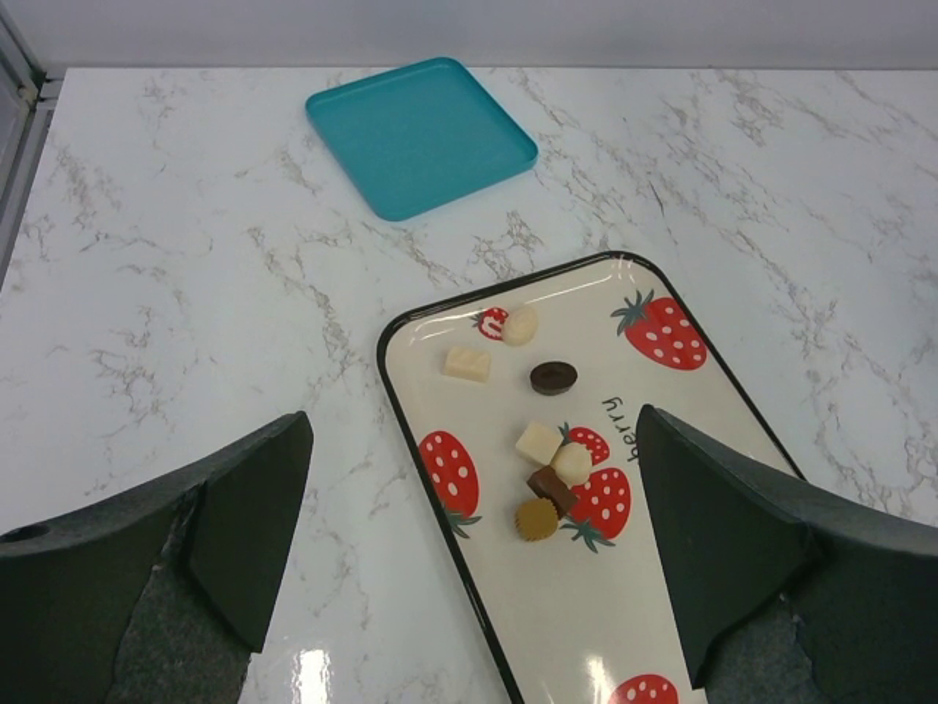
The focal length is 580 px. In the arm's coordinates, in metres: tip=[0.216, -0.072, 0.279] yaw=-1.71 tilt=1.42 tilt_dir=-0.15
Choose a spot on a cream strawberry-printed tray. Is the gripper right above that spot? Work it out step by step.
Cream strawberry-printed tray: pixel (572, 605)
Where the gripper would land: (433, 589)
Gap right in the picture: about 0.092 m
Gap up in the picture: about -0.008 m
Picture right, in the arm's axes = (cos(yaw), sin(yaw)) = (cos(-1.71), sin(-1.71)) = (-0.139, -0.990)
Picture up, in the arm's axes = (-sin(yaw), cos(yaw)) = (0.990, -0.139)
Move = gap right * picture right + gap up * picture up = 0.092 * (-0.139, -0.990) + (-0.008) * (0.990, -0.139) = (-0.021, -0.090) m
Goal = tip + move = (0.216, -0.072) + (-0.021, -0.090) = (0.195, -0.162) m
Distance to move = sqrt((-0.021)^2 + (-0.090)^2) = 0.092 m
Lined up (within 0.02 m)? 0.092 >= 0.02, so no
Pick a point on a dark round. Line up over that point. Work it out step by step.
Dark round: pixel (551, 377)
Where the gripper would land: (433, 589)
Gap right in the picture: about 0.084 m
Gap up in the picture: about 0.151 m
Picture right, in the arm's axes = (cos(yaw), sin(yaw)) = (cos(-1.71), sin(-1.71)) = (-0.139, -0.990)
Picture up, in the arm's axes = (-sin(yaw), cos(yaw)) = (0.990, -0.139)
Move = gap right * picture right + gap up * picture up = 0.084 * (-0.139, -0.990) + 0.151 * (0.990, -0.139) = (0.138, -0.104) m
Goal = tip + move = (0.216, -0.072) + (0.138, -0.104) = (0.354, -0.176) m
Distance to move = sqrt(0.138^2 + (-0.104)^2) = 0.173 m
Lined up before the move (within 0.02 m)? 0.173 >= 0.02, so no
